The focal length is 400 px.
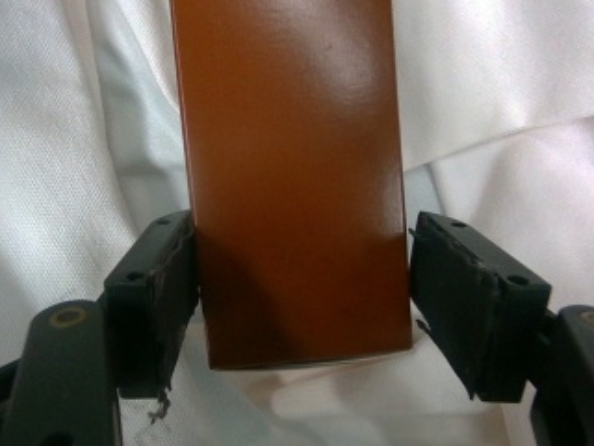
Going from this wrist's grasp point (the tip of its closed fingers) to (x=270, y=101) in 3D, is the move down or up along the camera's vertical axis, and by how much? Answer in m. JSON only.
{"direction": "up", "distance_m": 0.031}

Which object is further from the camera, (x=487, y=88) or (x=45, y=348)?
(x=487, y=88)

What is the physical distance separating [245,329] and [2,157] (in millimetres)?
89

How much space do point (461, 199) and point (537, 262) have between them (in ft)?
0.11

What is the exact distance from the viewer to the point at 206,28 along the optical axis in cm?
8.0

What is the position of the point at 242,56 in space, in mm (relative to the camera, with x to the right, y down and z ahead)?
(-11, -34, 81)

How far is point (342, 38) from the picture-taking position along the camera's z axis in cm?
8.3

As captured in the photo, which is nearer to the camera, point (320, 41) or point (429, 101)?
point (320, 41)

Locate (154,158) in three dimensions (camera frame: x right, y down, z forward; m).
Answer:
(-0.055, -0.025, 0.153)

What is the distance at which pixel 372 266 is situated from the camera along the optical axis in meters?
0.09

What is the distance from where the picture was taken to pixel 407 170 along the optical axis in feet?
0.54

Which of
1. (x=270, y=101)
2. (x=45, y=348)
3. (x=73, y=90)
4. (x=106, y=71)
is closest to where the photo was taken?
(x=45, y=348)

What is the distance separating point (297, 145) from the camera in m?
0.08

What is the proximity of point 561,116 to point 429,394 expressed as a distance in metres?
0.11

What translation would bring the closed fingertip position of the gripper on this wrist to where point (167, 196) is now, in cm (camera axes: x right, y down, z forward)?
(-5.1, -1.7, 4.4)

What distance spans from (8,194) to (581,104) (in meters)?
0.18

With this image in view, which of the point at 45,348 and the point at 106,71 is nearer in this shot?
the point at 45,348

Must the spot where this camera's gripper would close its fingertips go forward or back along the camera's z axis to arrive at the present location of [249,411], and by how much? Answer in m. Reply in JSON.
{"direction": "forward", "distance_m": 0.044}

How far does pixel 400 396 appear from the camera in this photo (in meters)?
0.16

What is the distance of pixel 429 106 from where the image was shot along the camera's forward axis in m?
0.16

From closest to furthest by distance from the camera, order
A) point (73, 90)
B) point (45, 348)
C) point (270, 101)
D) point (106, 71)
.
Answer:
point (45, 348) < point (270, 101) < point (73, 90) < point (106, 71)

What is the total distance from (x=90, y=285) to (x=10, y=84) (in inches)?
2.51

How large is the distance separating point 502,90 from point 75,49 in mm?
149

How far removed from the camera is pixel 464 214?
0.17 m

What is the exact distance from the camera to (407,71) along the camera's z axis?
6.12 inches

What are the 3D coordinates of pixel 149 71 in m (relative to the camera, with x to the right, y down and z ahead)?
(-0.055, -0.057, 0.147)

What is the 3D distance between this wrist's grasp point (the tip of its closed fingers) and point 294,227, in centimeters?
2.9
